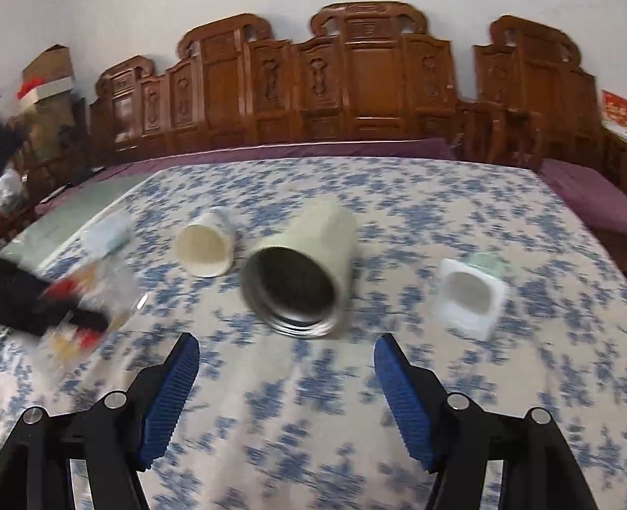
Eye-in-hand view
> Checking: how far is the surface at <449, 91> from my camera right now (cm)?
I'd say 107.5 cm.
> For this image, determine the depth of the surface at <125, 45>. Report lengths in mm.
Somewhere near 1269 mm.
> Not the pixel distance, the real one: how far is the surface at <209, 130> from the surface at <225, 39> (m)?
I'd say 0.485 m.
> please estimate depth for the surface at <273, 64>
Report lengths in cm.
About 120.4 cm from the camera.
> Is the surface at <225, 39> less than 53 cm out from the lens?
No.
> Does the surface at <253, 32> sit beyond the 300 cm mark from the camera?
No.
